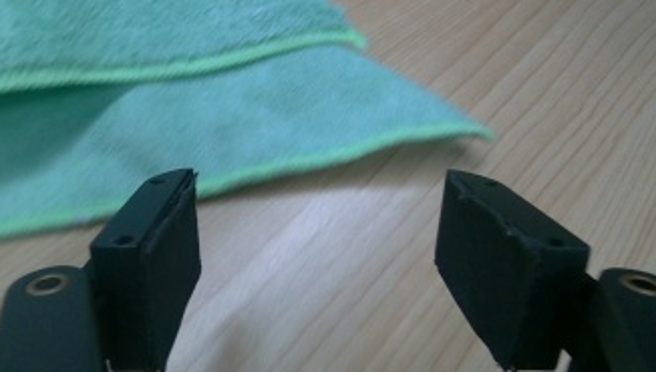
[request] At what distance from the camera does the cloth at pixel (115, 87) appear, in cm? Reply in plain English.
[reply] That's 17.5 centimeters.
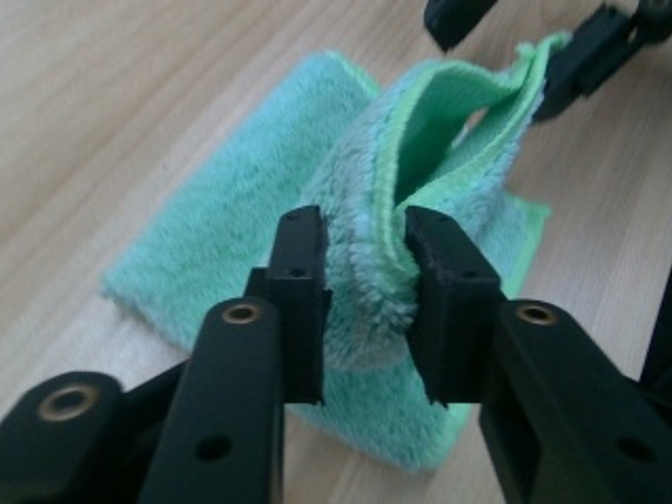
[request] At what distance from the camera does point (502, 437) appear, in cm? Reply in plain English.
[reply] That's 7.6 centimeters.
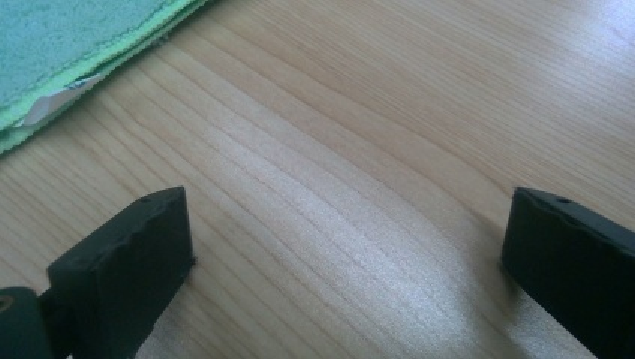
[request] At what distance from the camera does the white tag at pixel (57, 102) appear, in cm? Reply in plain English.
[reply] That's 11.4 centimeters.
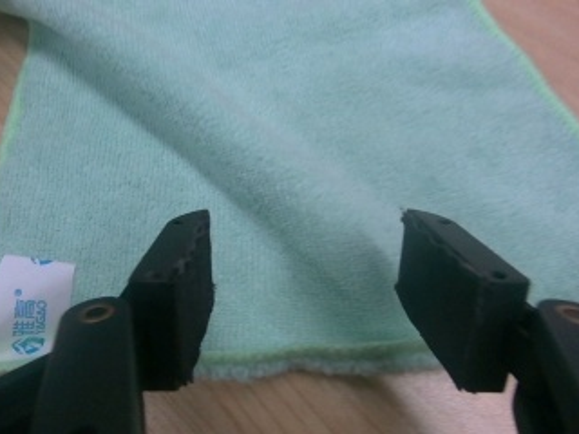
[request] At what distance from the camera does the white label at pixel (26, 308) appear, in cm? Reply in plain English.
[reply] That's 13.6 centimeters.
